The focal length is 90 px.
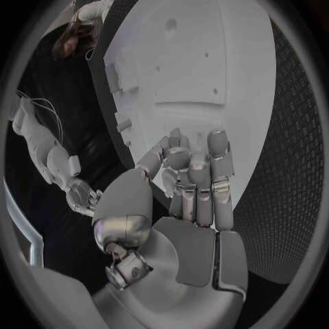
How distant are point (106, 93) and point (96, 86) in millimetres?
164

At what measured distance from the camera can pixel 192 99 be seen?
0.097 metres

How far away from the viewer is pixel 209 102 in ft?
0.283

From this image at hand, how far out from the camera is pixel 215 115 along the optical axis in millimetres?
94

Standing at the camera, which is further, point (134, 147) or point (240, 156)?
point (134, 147)

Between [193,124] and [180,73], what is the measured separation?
54mm

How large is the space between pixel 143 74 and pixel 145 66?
0.044 feet

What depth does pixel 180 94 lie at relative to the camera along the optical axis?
104 millimetres

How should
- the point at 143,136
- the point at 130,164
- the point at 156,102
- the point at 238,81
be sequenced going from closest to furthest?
the point at 238,81 → the point at 156,102 → the point at 143,136 → the point at 130,164

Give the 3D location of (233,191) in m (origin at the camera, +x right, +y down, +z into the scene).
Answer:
(0.106, 0.034, 0.120)

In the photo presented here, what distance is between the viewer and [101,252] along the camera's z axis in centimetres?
53.7

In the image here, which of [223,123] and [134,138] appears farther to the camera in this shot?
[134,138]

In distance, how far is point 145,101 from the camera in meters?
0.165

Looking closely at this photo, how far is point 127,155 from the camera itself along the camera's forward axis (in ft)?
1.506

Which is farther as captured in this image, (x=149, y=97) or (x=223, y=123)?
(x=149, y=97)

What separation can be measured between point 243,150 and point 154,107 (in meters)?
0.147

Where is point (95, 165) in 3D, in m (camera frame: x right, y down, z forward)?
(-0.978, 0.012, 1.071)

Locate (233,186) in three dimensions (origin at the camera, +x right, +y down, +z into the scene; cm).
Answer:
(10.2, 2.6, 11.7)

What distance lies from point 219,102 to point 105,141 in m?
1.257

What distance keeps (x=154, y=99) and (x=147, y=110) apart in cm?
4.1

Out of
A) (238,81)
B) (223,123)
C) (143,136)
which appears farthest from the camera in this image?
(143,136)

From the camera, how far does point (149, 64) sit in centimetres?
11.2

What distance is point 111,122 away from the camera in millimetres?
418
